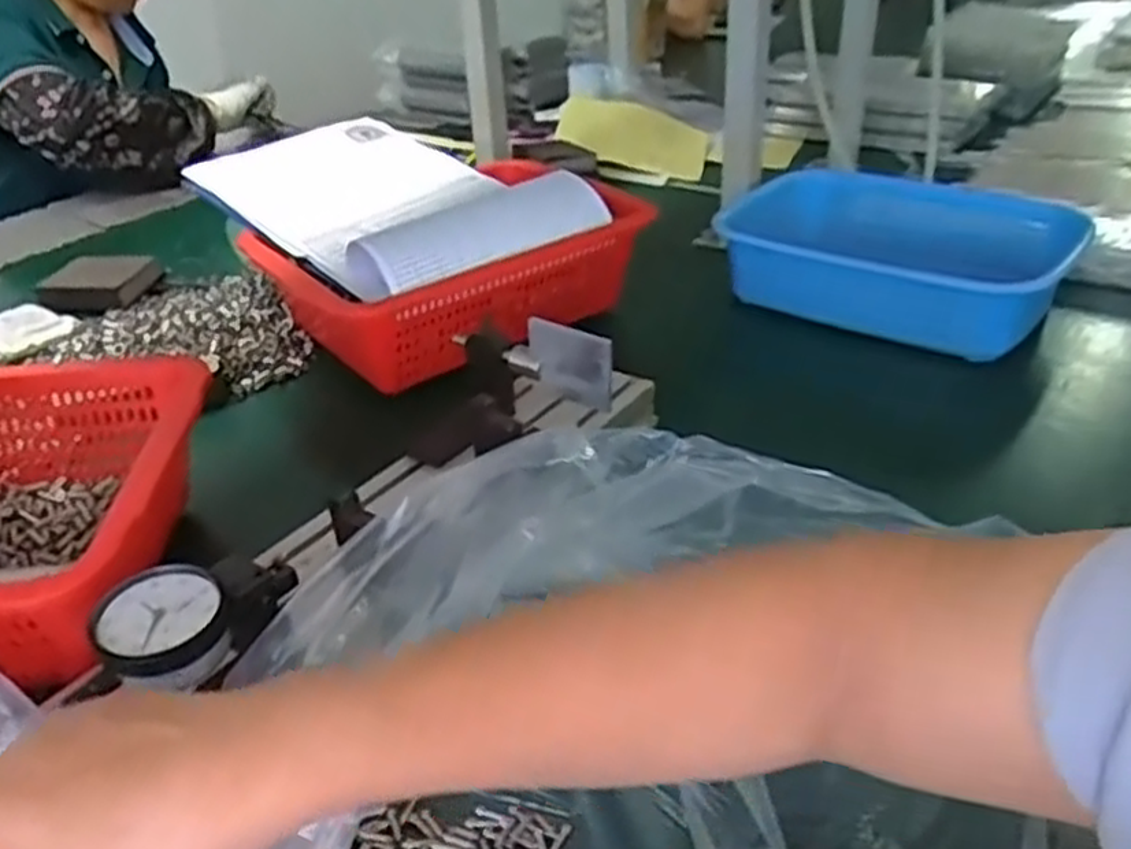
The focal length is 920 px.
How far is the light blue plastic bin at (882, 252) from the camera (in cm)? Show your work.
Endpoints: (714, 222), (1060, 284)
True span ≈ 30.3 cm
Span in the image = √((1060 - 714)² + (284 - 222)²) = 352 px
Depth = focal length · true span / span in the image = 920 · 30.3 / 352 = 79.2 cm
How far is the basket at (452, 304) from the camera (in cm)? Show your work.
Endpoints: (294, 319), (657, 209)
True span ≈ 35.7 cm
Span in the image = √((657 - 294)² + (319 - 209)²) = 379 px
Depth = focal length · true span / span in the image = 920 · 35.7 / 379 = 86.7 cm
